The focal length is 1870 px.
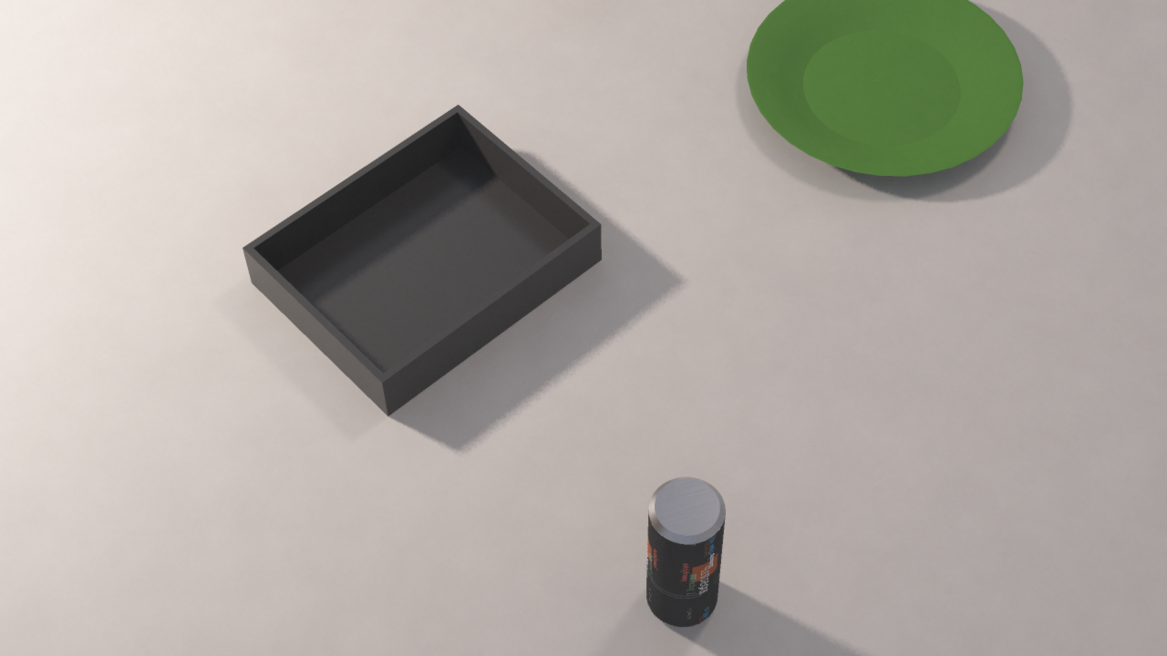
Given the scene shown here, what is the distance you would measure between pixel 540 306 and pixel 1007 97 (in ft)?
1.517

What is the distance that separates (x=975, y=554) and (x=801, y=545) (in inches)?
5.13

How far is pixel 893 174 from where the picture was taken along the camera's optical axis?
160.0cm

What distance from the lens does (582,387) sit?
150.5 cm

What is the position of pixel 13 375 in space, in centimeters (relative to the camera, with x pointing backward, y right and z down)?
(-152.0, -46.3, 3.9)

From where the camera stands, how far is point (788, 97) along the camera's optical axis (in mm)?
1673

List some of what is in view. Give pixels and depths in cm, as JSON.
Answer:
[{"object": "plate", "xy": [885, 82], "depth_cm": 168.9}, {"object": "tray", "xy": [423, 257], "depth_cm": 158.2}]

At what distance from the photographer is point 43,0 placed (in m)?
1.772

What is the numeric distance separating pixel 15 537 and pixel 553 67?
0.635 meters

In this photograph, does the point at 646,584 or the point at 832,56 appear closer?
the point at 646,584

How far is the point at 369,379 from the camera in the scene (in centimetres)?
147.2

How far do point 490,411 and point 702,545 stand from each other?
0.277 m

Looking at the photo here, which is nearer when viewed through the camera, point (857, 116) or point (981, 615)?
point (981, 615)

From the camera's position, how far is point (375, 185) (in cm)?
159.8

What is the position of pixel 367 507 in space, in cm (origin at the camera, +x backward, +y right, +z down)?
(-144.3, -16.6, 13.9)

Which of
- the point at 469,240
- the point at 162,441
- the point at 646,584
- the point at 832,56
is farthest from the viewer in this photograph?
the point at 832,56

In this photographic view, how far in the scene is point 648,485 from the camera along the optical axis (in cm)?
145.1

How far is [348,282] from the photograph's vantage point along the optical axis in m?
1.567
